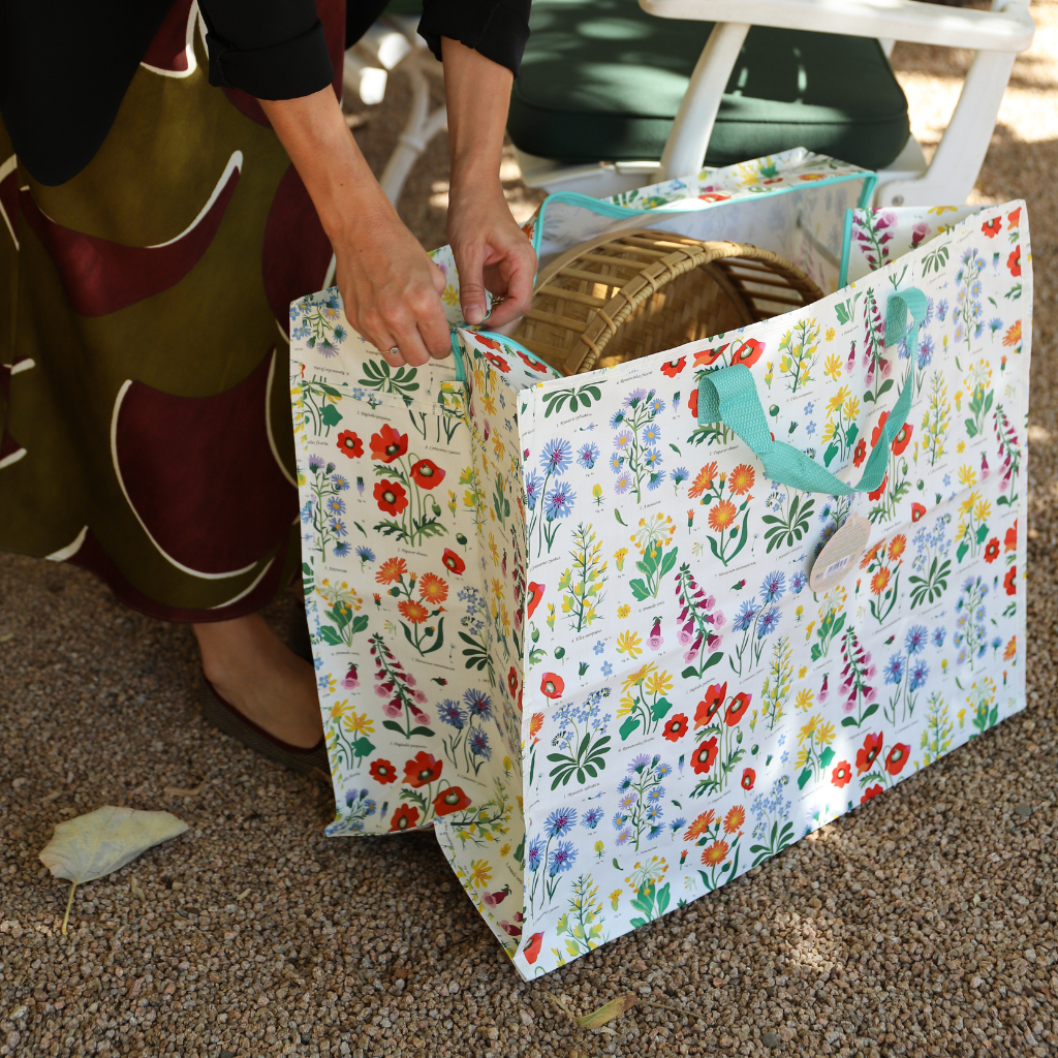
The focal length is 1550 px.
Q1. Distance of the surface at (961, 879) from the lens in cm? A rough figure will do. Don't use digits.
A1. one hundred sixty-two centimetres

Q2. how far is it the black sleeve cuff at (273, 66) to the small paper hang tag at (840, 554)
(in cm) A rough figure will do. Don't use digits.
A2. seventy centimetres

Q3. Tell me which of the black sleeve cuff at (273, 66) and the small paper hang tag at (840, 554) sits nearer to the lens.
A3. the black sleeve cuff

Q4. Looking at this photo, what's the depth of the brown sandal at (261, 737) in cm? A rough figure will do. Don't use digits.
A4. one hundred seventy-nine centimetres

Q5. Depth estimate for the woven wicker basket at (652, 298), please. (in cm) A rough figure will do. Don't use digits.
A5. one hundred fifty-five centimetres

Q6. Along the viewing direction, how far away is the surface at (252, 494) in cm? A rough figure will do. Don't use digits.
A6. one hundred sixty-seven centimetres

